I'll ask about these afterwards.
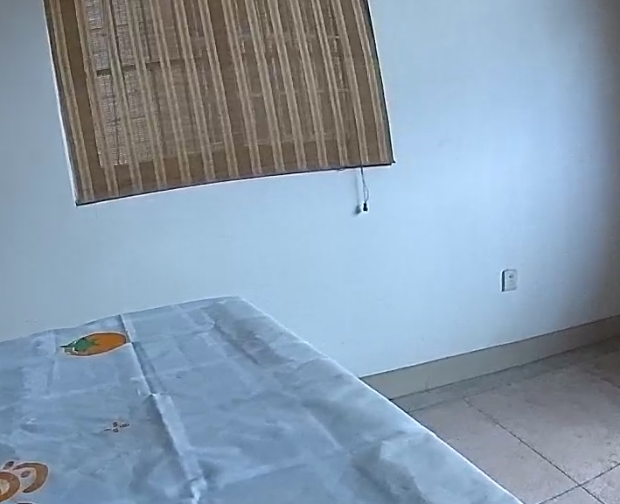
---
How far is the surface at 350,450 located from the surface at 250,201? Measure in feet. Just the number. 5.3
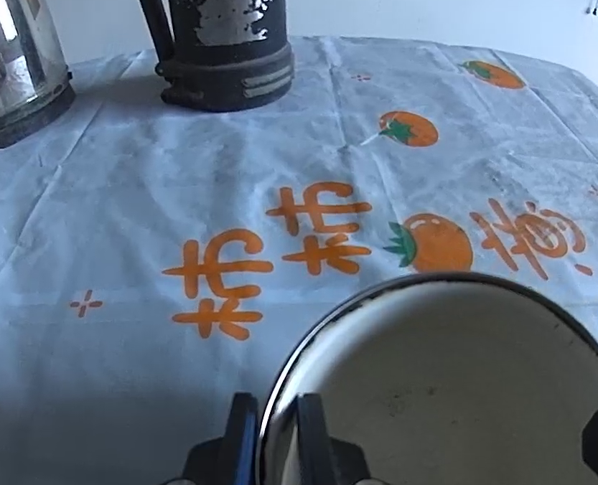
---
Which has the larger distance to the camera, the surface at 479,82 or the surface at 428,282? surface at 479,82
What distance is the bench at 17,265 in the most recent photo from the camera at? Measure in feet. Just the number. 0.8
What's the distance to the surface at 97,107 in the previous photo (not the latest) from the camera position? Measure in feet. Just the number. 5.6
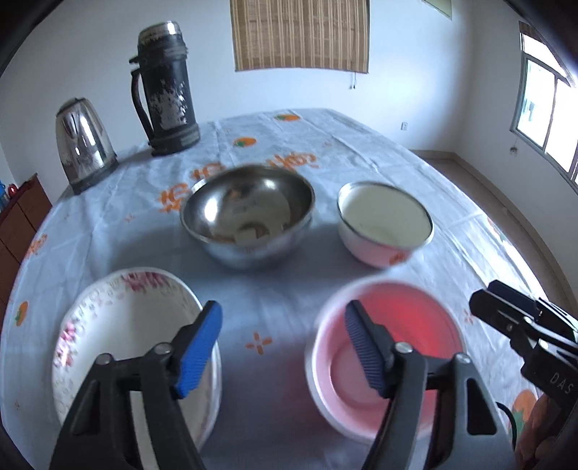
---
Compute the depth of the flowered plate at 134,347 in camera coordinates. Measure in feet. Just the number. 0.5
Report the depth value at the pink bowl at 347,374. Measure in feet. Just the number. 0.5
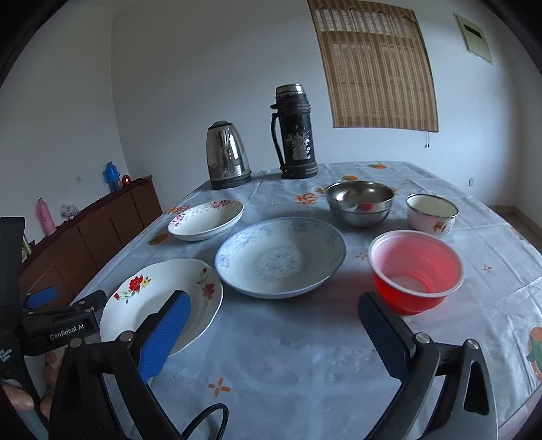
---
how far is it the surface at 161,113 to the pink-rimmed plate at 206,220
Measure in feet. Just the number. 7.3
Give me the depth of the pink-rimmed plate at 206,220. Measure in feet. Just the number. 1.6
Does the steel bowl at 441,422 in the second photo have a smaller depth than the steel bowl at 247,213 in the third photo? Yes.
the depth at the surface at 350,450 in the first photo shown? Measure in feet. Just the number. 1.1
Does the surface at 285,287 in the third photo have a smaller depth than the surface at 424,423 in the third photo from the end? No.
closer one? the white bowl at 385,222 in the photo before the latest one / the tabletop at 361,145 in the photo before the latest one white bowl
